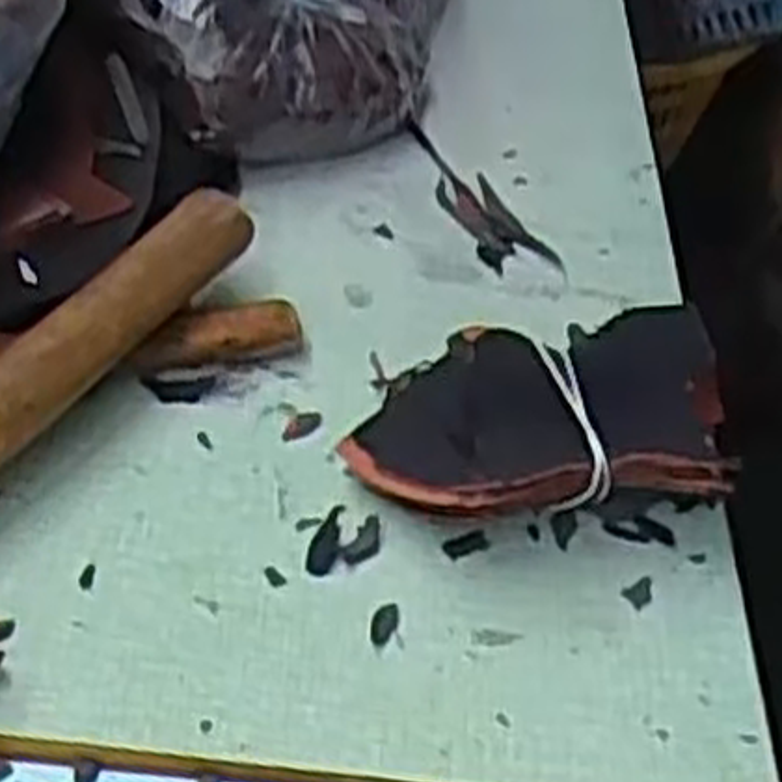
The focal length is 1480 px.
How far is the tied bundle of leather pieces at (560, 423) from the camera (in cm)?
57.0
